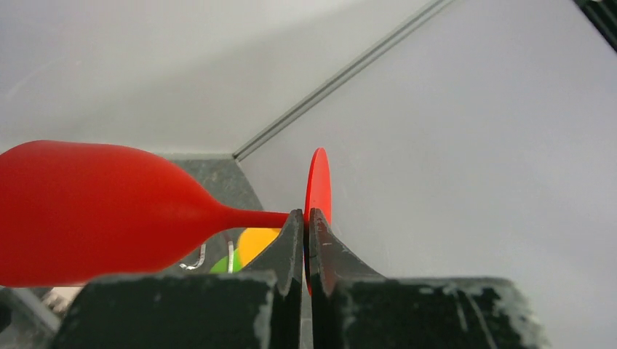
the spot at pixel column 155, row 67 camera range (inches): 20
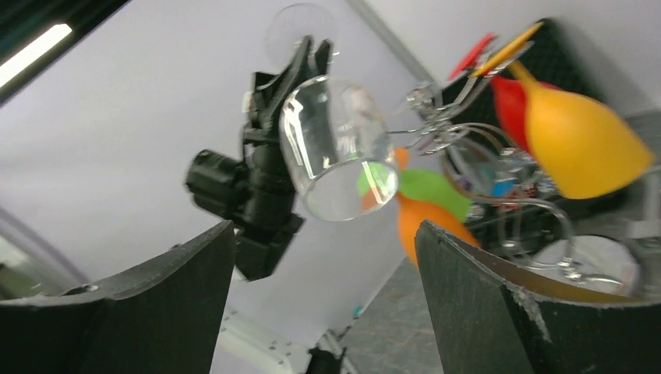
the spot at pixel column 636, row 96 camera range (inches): 25
